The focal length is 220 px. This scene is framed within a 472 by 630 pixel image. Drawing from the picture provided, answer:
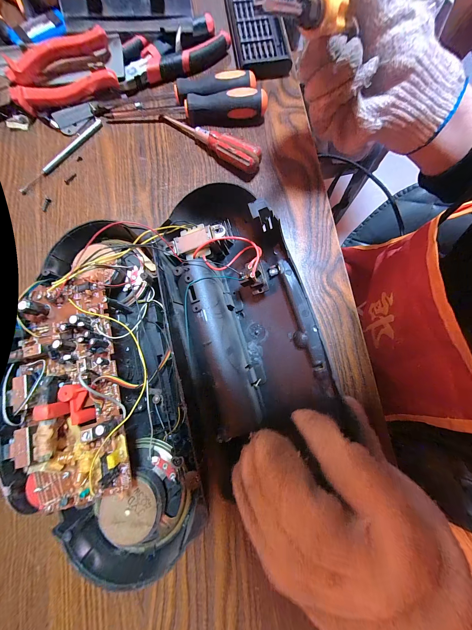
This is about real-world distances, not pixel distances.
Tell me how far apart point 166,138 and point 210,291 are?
218mm

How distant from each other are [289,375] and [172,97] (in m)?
0.360

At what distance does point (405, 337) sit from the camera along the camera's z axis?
228mm

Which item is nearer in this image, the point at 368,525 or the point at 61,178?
the point at 368,525

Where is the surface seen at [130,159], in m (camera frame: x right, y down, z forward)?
(-0.127, -0.185, 0.259)

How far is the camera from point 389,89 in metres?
0.179

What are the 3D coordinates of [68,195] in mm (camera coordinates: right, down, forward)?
(-194, -137, 250)

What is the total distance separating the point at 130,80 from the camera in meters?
0.264

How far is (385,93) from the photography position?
0.589 ft

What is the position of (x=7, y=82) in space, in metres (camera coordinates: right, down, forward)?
(-0.260, -0.264, 0.246)

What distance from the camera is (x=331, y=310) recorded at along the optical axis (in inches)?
9.01

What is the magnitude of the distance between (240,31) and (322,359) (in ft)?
1.384

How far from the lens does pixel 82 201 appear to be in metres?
0.250

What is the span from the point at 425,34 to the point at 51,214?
0.369 m

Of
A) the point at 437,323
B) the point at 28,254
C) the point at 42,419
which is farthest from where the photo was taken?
the point at 28,254

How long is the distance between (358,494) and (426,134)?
0.942 ft

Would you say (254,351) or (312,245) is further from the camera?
(312,245)

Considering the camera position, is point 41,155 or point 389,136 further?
point 41,155

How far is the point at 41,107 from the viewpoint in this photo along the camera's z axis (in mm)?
257

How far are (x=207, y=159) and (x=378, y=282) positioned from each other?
273mm

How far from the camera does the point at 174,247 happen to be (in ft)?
0.663

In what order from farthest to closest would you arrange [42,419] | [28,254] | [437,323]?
[28,254] → [437,323] → [42,419]

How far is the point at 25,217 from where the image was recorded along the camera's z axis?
245 mm
